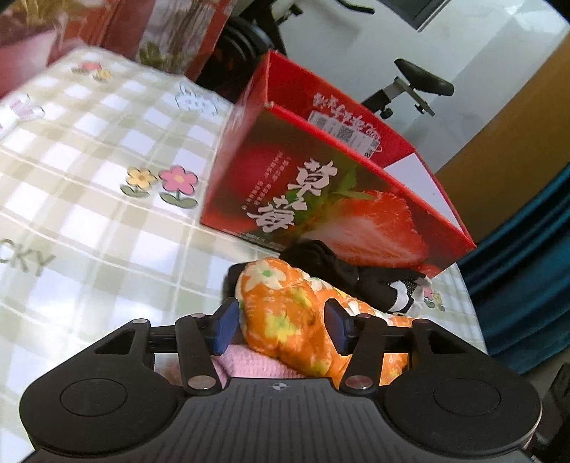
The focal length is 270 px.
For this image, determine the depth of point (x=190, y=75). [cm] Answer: 76.7 centimetres
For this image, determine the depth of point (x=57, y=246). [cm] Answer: 14.9 centimetres
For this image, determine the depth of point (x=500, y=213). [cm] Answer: 66.7 centimetres
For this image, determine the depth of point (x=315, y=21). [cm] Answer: 89.8 centimetres
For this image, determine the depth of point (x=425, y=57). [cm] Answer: 88.0 centimetres
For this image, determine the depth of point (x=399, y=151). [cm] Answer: 41.7 centimetres
